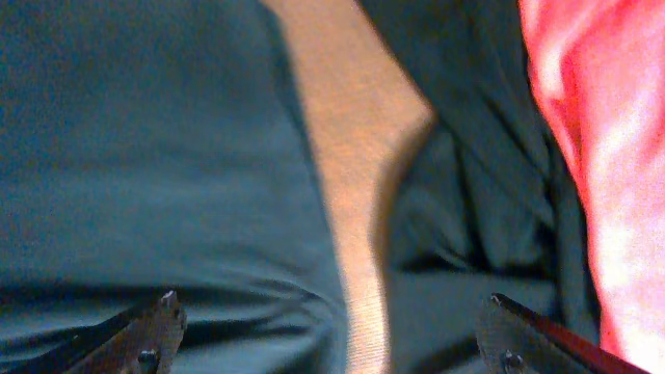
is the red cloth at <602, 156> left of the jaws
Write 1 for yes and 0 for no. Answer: 0
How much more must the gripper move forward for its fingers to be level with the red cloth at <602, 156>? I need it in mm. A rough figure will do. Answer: I'd say 100 mm.
